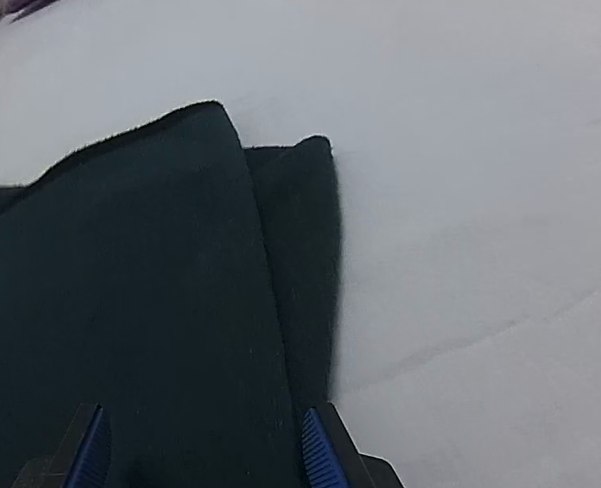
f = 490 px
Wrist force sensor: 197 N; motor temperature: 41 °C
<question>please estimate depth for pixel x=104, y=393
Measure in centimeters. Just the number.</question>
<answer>14.5</answer>
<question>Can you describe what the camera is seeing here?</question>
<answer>A dark, folded piece of fabric lies on a pale, slightly creased surface. Two gripper fingers with blue ribbed pads reach in from the bottom edge, and a bit of something purple shows in the top left corner.</answer>
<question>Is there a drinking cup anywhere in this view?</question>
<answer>No, there isn't one.</answer>
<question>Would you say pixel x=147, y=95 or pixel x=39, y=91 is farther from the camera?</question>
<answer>pixel x=39, y=91</answer>
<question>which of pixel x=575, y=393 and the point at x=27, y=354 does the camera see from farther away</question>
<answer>point at x=27, y=354</answer>
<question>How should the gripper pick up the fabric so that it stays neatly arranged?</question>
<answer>Pinch all its layers together gently and lift slowly so that they don't slip apart.</answer>
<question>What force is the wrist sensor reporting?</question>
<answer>The wrist force sensor is reporting 197 N.</answer>
